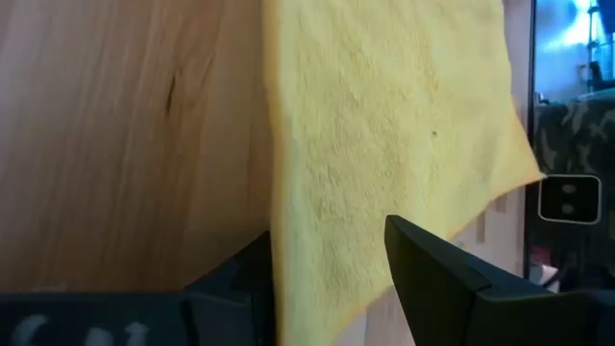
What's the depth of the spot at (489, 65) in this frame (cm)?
22.2

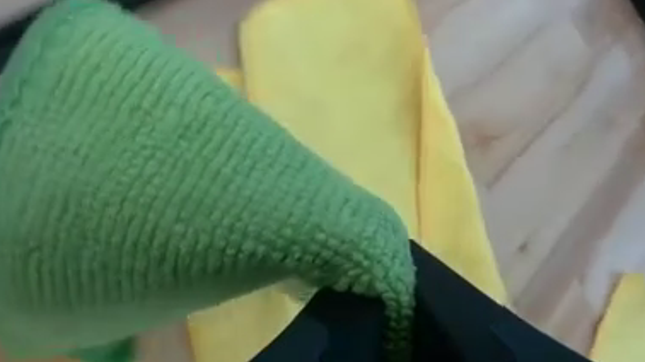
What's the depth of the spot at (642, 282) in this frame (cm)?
50.0

